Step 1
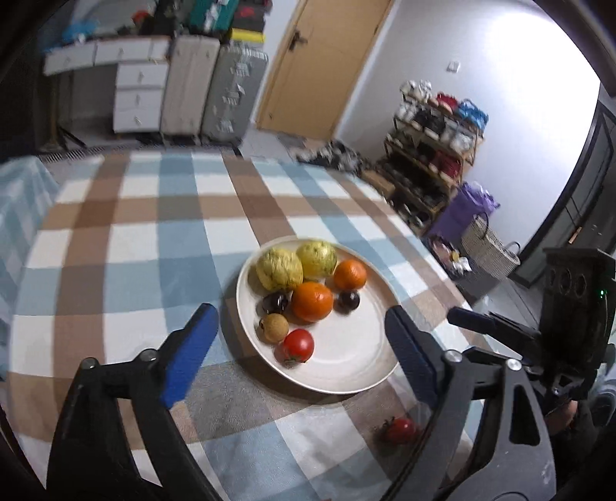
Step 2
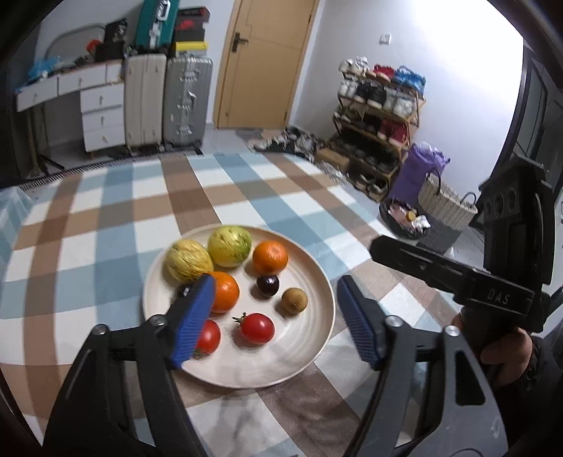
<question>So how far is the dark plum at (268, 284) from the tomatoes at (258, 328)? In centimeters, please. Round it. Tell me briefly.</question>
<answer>Roughly 6 cm.</answer>
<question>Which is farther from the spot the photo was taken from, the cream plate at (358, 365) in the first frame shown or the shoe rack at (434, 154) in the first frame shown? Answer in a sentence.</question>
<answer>It would be the shoe rack.</answer>
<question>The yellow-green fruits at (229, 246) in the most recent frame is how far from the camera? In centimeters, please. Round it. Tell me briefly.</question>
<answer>Looks like 23 cm.</answer>
